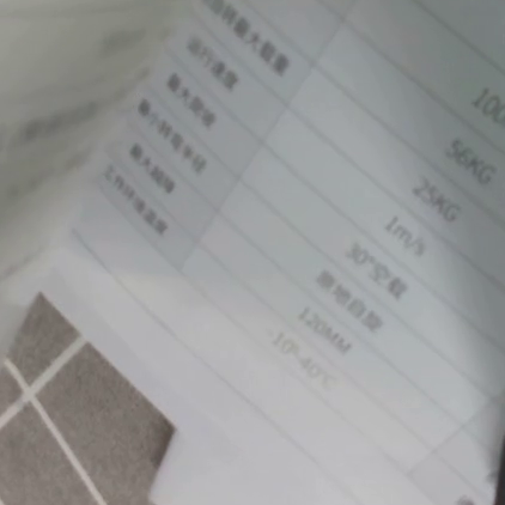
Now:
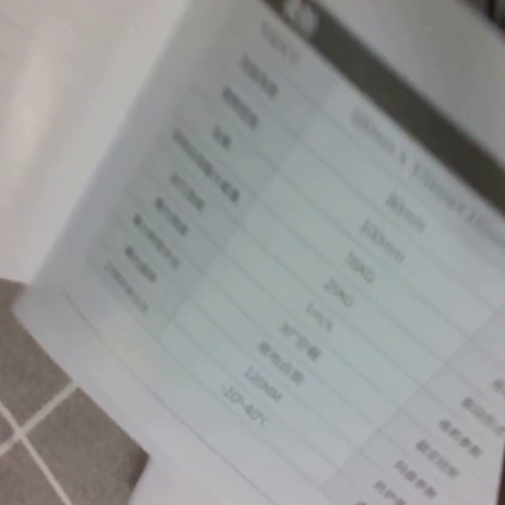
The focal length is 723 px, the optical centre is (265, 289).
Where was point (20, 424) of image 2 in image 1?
[29, 382]
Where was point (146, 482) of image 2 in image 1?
[177, 459]
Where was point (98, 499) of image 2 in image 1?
[122, 476]
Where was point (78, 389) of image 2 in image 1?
[88, 344]
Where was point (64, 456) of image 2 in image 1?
[80, 422]
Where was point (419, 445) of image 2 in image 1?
out of view
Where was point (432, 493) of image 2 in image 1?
out of view
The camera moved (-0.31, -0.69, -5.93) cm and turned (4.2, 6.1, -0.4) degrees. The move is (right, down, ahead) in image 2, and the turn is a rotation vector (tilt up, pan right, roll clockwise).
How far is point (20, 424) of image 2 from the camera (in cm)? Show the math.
Match in image 1: (29, 382)
Lens distortion: small
With the camera's turn undone = (29, 382) rotated by (-4.2, -6.1, 0.4) degrees = (-64, 440)
Shift in x = -64 - 20 = -84 px
Pixels from centre = -64 - 265 = -329 px
Depth = (focal length × move right - pixels from centre × move ahead) / shift = (723 × (-0.31) - (-329) × (-5.93)) / (-84) = (-224.13 - 1950.97) / (-84) = -2175.1 / (-84) = 25.9 cm
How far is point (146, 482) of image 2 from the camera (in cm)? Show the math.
Match in image 1: (177, 459)
Lens distortion: small
With the camera's turn undone = (177, 459) rotated by (-4.2, -6.1, 0.4) degrees = (93, 519)
Shift in x = 93 - 146 = -53 px
Pixels from centre = 93 - 265 = -172 px
Depth = (focal length × move right - pixels from centre × move ahead) / shift = (723 × (-0.31) - (-172) × (-5.93)) / (-53) = (-224.13 - 1019.96) / (-53) = -1244.09 / (-53) = 23.5 cm
